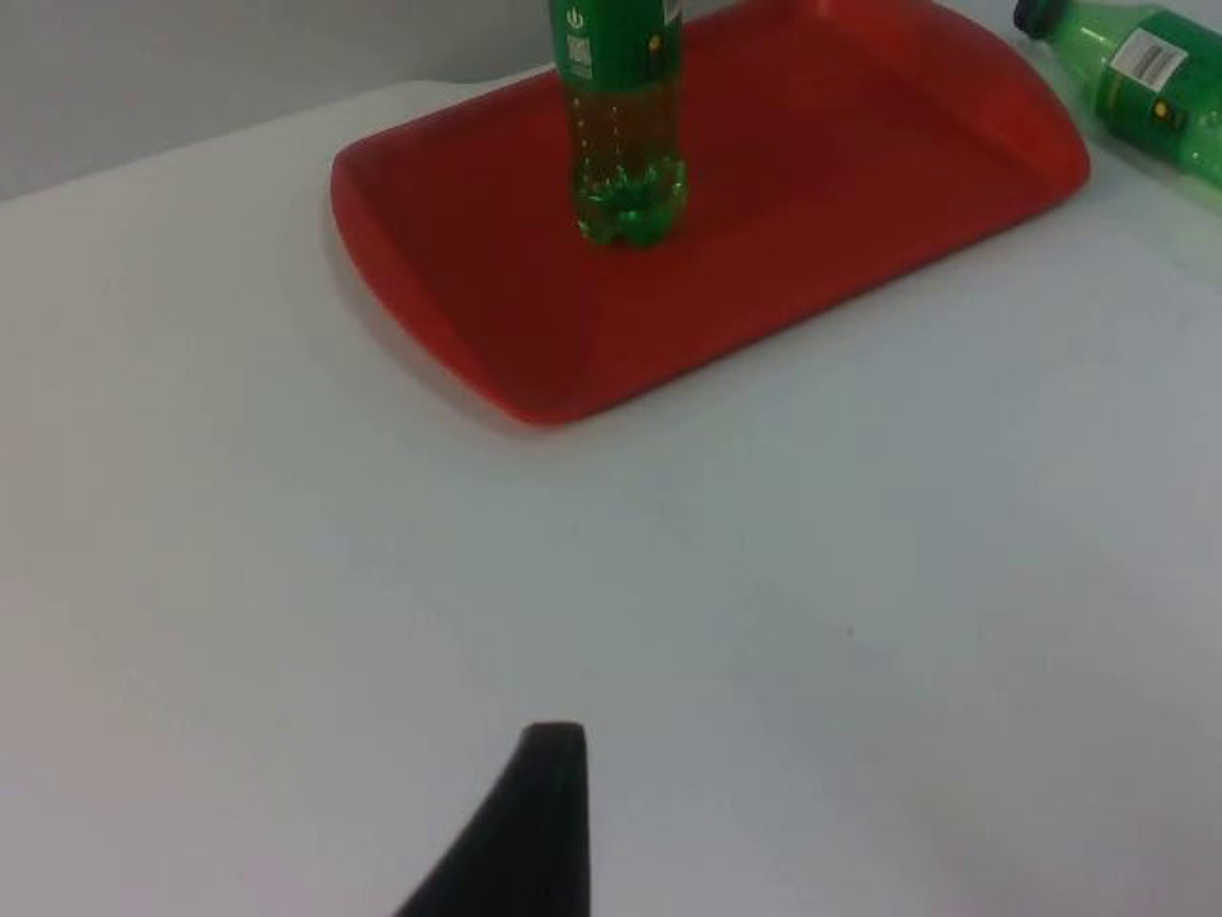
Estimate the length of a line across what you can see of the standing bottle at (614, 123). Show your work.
Real size ≈ 5.4 cm
Opposite edges: (568, 124), (679, 122)
Size in the image = sqrt((679 - 568)^2 + (124 - 122)^2) = 111 px
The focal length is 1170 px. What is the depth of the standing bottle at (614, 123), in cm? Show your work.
Depth = focal length * real size / size in the image = 1170 * 5.4 / 111 = 56.9 cm
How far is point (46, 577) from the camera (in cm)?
50.1
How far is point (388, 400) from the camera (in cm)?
56.0
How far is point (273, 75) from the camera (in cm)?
69.9
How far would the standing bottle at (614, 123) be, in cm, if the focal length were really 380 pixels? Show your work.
Depth = focal length * real size / size in the image = 380 * 5.4 / 111 = 18.5 cm
